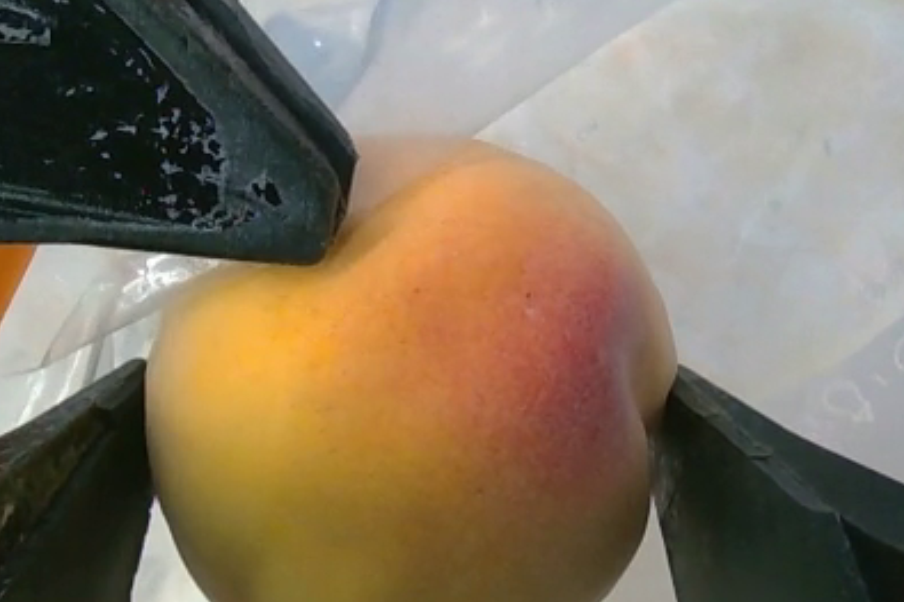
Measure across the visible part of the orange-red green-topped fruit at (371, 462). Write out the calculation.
Real size ≈ 7.5 cm
Endpoints: (208, 593), (635, 251)
Size in the image = √((635 - 208)² + (593 - 251)²) = 547 px
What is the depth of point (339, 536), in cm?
10.7
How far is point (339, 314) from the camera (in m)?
0.107
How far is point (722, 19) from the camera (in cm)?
37.3
